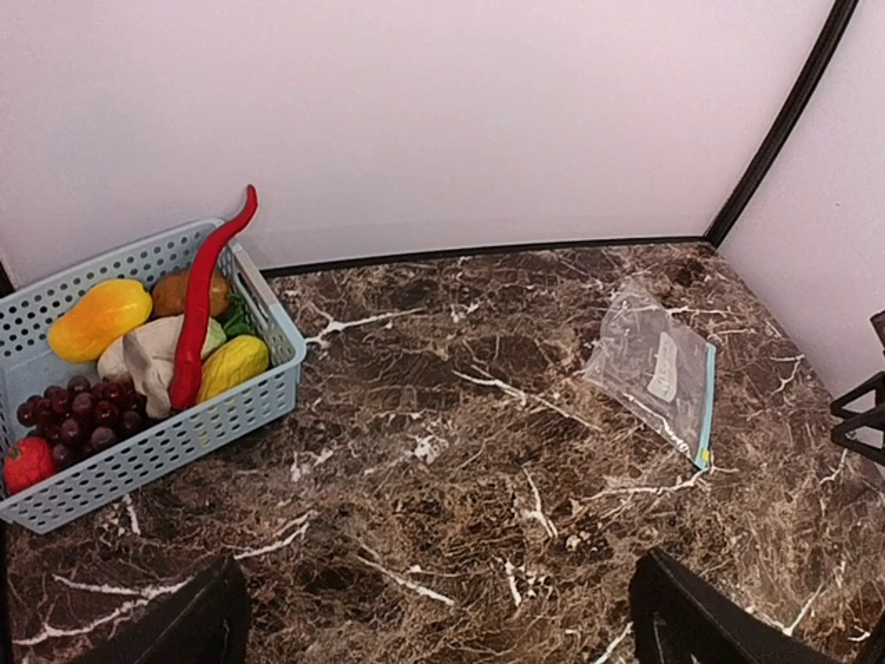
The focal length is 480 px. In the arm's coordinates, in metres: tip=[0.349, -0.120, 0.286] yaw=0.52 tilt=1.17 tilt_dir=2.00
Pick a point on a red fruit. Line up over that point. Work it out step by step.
Red fruit: pixel (25, 464)
Spot straight below the gripper: (358, 656)
Error right in the image ≈ -0.269 m
Error up in the image ≈ 0.079 m
Image right, in the arm's axes = (cos(yaw), sin(yaw)) = (cos(0.52), sin(0.52)) = (0.868, 0.497)
Image up, in the arm's axes = (-sin(yaw), cos(yaw)) = (-0.497, 0.868)
Move = error right × image right + error up × image up = -0.269 × (0.868, 0.497) + 0.079 × (-0.497, 0.868) = (-0.273, -0.065) m
Goal = tip + move = (0.349, -0.120) + (-0.273, -0.065) = (0.076, -0.185) m
Length of the move = √((-0.273)² + (-0.065)²) = 0.281 m
Already lined up (within 0.02 m)? 0.281 ≥ 0.02, so no
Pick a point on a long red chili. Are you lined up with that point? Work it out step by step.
Long red chili: pixel (198, 307)
Spot straight below the gripper: (358, 656)
Error right in the image ≈ -0.164 m
Error up in the image ≈ 0.243 m
Image right, in the arm's axes = (cos(yaw), sin(yaw)) = (cos(0.52), sin(0.52)) = (0.868, 0.497)
Image up, in the arm's axes = (-sin(yaw), cos(yaw)) = (-0.497, 0.868)
Move = error right × image right + error up × image up = -0.164 × (0.868, 0.497) + 0.243 × (-0.497, 0.868) = (-0.263, 0.129) m
Goal = tip + move = (0.349, -0.120) + (-0.263, 0.129) = (0.086, 0.009) m
Length of the move = √((-0.263)² + 0.129²) = 0.293 m
Lined up (within 0.02 m)? 0.293 ≥ 0.02, so no
